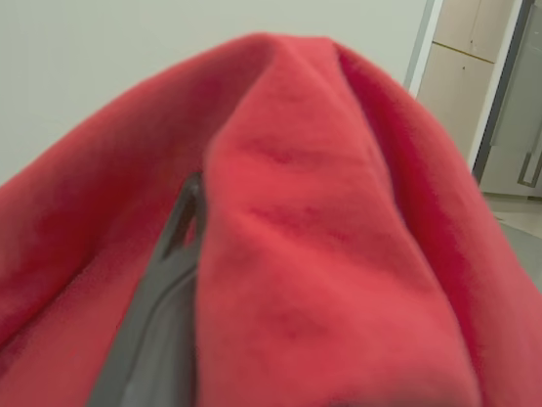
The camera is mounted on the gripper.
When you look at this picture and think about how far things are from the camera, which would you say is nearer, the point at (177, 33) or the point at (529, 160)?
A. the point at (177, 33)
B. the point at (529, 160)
A.
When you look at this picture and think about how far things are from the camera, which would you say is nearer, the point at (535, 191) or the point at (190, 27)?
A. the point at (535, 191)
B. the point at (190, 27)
B.
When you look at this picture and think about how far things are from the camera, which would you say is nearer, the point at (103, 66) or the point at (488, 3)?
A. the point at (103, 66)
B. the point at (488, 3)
A.
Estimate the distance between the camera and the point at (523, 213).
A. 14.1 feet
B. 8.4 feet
A.
